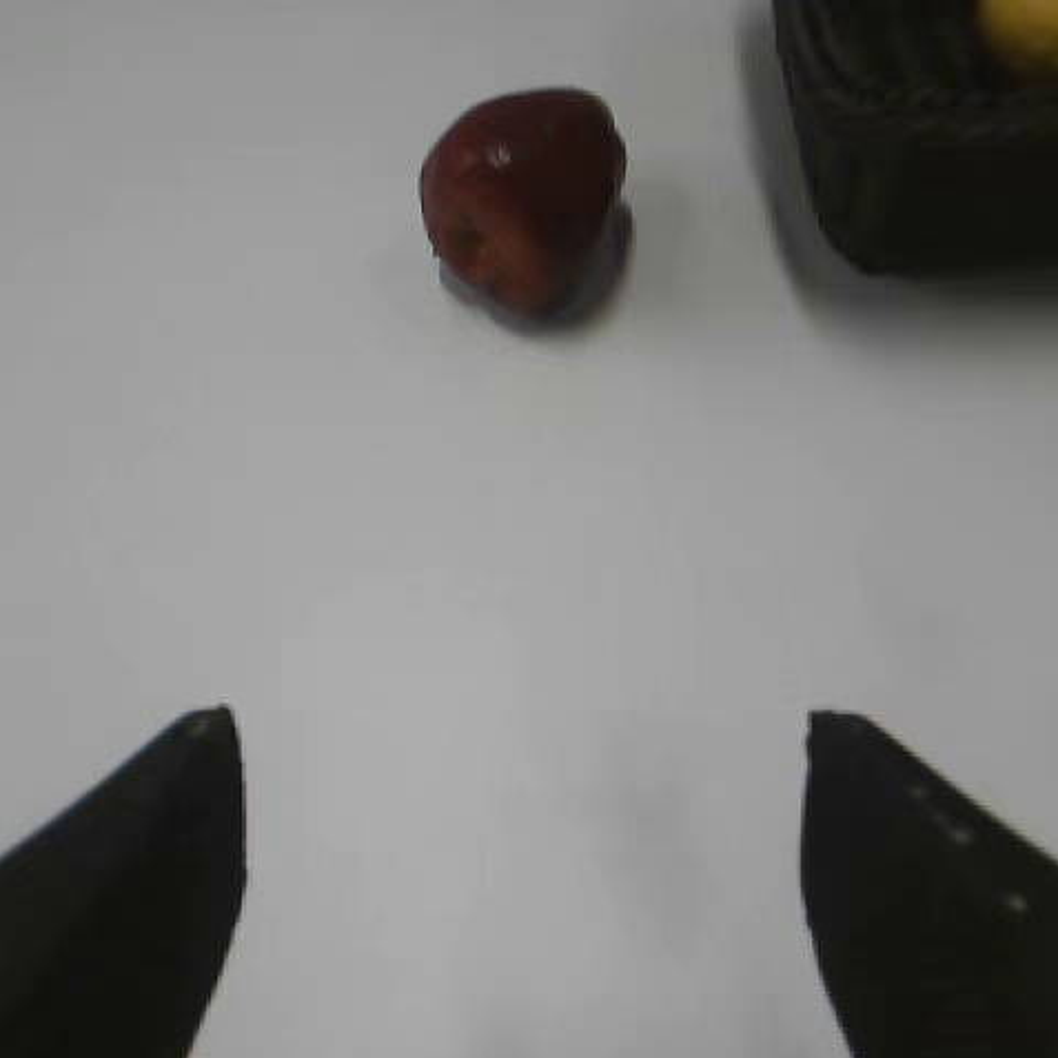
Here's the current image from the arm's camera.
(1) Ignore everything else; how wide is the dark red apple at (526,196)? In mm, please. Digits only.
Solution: 74
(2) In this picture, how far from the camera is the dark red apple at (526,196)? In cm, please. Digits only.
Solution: 37.4
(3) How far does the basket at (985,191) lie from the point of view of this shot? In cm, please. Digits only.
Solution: 36.6
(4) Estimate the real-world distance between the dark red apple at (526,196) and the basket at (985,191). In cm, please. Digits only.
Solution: 15.3
